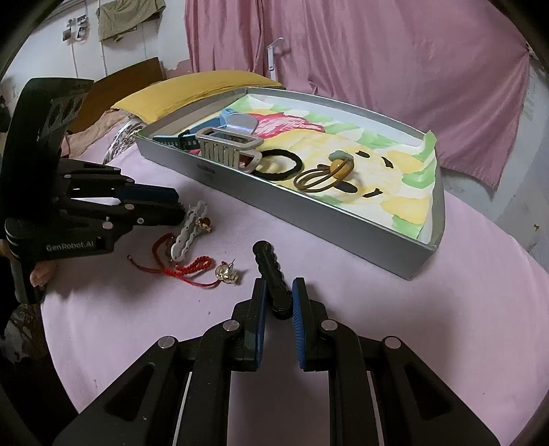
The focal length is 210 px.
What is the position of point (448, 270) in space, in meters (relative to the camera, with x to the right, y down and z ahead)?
(0.146, 0.033, 0.132)

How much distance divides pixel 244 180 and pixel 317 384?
14.3 centimetres

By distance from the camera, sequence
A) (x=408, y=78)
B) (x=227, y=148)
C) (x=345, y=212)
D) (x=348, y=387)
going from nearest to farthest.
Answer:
(x=348, y=387) → (x=345, y=212) → (x=227, y=148) → (x=408, y=78)

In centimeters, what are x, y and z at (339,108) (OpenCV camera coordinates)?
(10.5, -20.4, 29.6)

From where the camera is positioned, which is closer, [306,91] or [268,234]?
[268,234]

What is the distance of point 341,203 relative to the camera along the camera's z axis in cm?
17.0

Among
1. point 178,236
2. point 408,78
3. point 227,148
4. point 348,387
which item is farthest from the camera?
point 408,78

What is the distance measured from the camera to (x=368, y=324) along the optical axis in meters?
0.113

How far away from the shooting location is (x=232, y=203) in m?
0.178

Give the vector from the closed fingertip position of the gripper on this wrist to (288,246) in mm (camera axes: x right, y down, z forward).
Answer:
(8, -26, 22)

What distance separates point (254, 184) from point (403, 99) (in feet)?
3.923

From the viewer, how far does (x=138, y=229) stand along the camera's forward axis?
0.163 m

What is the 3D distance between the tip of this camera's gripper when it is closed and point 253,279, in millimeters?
18

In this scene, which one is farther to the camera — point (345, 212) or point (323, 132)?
point (323, 132)

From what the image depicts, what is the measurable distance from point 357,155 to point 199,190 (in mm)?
182

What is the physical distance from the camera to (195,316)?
11.8 centimetres

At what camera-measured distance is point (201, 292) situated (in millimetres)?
129

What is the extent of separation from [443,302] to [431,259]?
0.039m

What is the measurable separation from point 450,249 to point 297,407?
0.179 meters

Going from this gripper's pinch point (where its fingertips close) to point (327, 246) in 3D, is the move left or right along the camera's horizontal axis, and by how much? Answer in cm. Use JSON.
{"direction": "right", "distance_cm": 3.6}

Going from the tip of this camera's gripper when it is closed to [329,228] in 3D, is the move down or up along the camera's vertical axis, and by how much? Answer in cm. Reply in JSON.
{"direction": "up", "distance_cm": 3.8}

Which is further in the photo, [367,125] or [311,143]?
[367,125]

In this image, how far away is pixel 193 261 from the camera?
14.1 centimetres

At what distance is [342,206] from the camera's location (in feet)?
0.552

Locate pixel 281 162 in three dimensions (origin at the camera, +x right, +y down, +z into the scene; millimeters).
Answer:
(6, -71, 211)

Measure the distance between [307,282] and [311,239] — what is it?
1.37 inches

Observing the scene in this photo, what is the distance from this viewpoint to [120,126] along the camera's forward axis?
134.0cm
